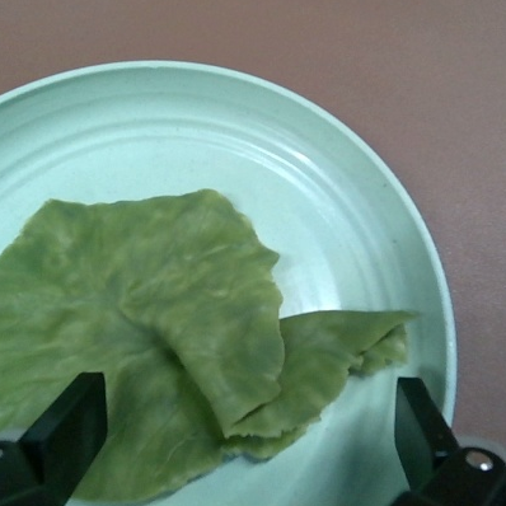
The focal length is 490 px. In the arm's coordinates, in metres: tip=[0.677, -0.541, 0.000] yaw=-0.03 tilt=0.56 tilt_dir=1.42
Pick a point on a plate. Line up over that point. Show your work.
Plate: pixel (121, 131)
Where the gripper would land: (251, 400)
Offset right in the image: about -0.054 m
Offset up in the image: about 0.100 m
Image right, in the arm's axes = (cos(yaw), sin(yaw)) = (cos(-0.03), sin(-0.03)) = (1.000, -0.030)
Image up, in the arm's axes = (-sin(yaw), cos(yaw)) = (0.030, 1.000)
Move = offset right * image right + offset up * image up = -0.054 * (1.000, -0.030) + 0.100 * (0.030, 1.000) = (-0.051, 0.102) m
Target = tip + move = (0.677, -0.541) + (-0.051, 0.102) = (0.626, -0.439) m
Distance to move = sqrt((-0.051)^2 + 0.102^2) = 0.114 m
Lined up before the move (within 0.02 m)? 0.114 >= 0.02, so no
